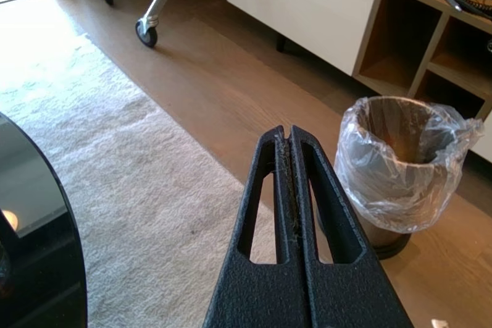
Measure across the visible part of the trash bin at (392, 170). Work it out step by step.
Physical size ~ 22.2 cm
Edge pixels: (337, 143), (450, 198)
Size in the image = sqrt((450 - 337)**2 + (198 - 143)**2) = 126 px
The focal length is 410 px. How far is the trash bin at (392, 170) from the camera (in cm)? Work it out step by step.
Depth = focal length * physical size / size in the image = 410 * 22.2 / 126 = 72.2 cm
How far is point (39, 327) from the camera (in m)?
0.349
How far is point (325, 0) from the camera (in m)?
1.159
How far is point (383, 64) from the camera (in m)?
1.213
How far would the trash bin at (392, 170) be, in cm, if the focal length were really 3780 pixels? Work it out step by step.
Depth = focal length * physical size / size in the image = 3780 * 22.2 / 126 = 666.0 cm
